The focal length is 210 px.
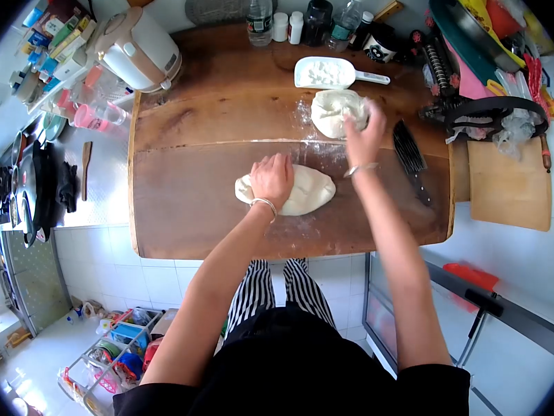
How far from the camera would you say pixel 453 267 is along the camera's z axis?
59.6 cm

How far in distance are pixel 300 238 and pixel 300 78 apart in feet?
1.330

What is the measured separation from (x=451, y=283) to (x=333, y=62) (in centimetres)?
81.0

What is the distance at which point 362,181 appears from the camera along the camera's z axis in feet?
1.157

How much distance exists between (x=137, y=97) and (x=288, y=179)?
1.671 feet

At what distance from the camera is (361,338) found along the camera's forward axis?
53.36 inches

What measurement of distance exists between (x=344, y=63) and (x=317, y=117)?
0.584ft

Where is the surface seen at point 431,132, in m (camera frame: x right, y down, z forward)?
(0.480, -0.240, 0.503)

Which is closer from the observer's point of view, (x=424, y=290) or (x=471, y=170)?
(x=424, y=290)

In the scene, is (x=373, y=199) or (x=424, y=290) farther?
(x=373, y=199)

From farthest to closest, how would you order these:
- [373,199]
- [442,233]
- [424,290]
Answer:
[442,233] > [373,199] > [424,290]

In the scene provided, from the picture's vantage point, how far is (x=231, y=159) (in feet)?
1.576

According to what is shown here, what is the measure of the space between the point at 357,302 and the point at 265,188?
1306 mm

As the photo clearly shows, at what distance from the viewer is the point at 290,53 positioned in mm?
461

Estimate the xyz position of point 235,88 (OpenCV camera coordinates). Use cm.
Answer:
(-10.5, -30.3, 46.9)

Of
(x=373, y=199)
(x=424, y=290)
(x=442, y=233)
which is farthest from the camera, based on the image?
(x=442, y=233)

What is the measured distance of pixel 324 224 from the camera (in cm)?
50.3

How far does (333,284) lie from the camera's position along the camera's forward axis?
53.10 inches

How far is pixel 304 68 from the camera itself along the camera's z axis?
1.494 feet

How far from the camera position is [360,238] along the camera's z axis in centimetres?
50.7

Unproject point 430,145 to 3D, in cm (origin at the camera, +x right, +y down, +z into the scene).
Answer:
(46.8, -19.2, 50.4)

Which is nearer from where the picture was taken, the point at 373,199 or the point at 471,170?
the point at 373,199

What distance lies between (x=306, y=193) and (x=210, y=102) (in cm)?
33.1
